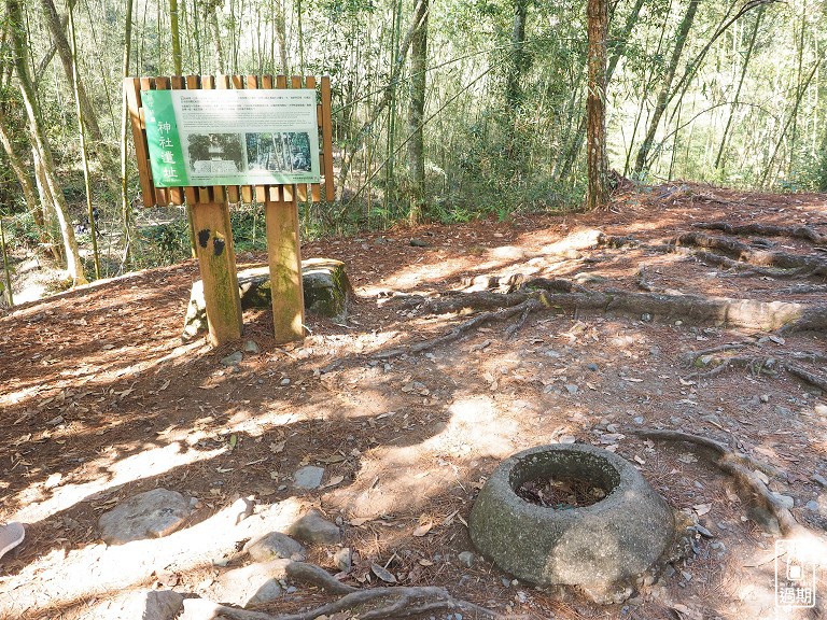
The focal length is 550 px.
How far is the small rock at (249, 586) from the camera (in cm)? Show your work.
Opposite edges: (212, 589), (283, 575)
True size ≈ 34.0 cm
Size in pixels = √((283 − 212)² + (589 − 575)²) = 72 px
Distance = focal length × true size ÷ size in pixels = 550 × 34.0 ÷ 72 = 259.7 cm
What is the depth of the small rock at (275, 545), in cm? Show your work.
Opposite edges: (244, 548), (302, 546)
True size ≈ 29.4 cm
Size in pixels = √((302 − 244)² + (548 − 546)²) = 58 px
Distance = focal length × true size ÷ size in pixels = 550 × 29.4 ÷ 58 = 278.8 cm
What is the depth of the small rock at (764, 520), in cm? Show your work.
Opposite edges: (751, 506), (780, 535)
True size ≈ 20.7 cm
Size in pixels = √((780 − 751)² + (535 − 506)²) = 41 px
Distance = focal length × true size ÷ size in pixels = 550 × 20.7 ÷ 41 = 277.7 cm
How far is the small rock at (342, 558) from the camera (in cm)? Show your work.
Opposite edges: (346, 547), (347, 572)
True size ≈ 12.8 cm
Size in pixels = √((347 − 346)² + (572 − 547)²) = 25 px
Distance = focal length × true size ÷ size in pixels = 550 × 12.8 ÷ 25 = 281.6 cm
